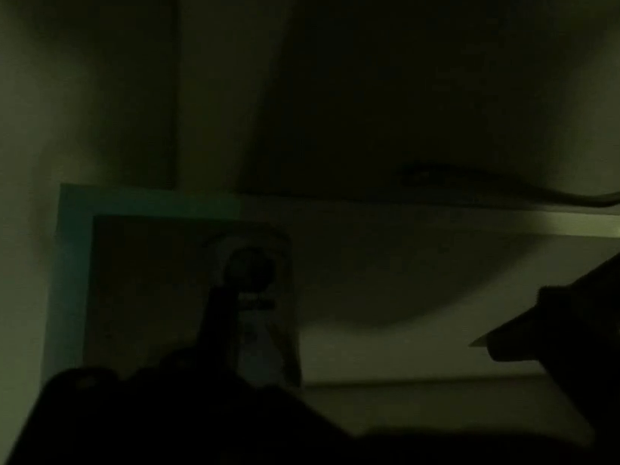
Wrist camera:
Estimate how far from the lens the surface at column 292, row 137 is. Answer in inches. Roughly 8.3 inches
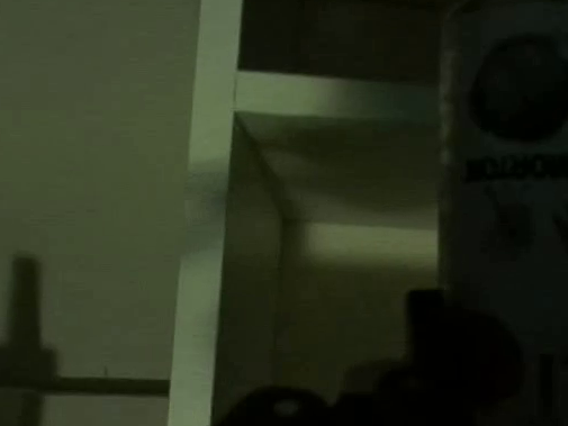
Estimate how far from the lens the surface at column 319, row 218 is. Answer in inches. Roughly 23.3 inches
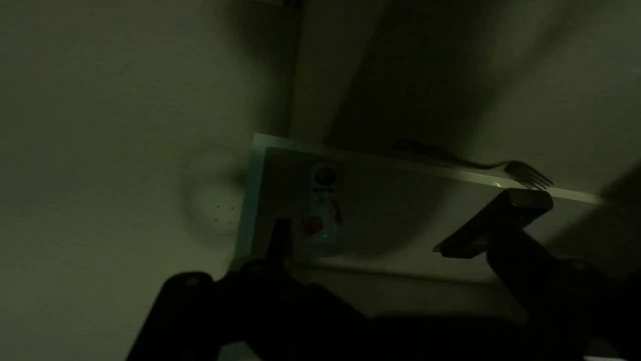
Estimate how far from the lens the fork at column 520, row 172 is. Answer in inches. Roughly 15.7 inches
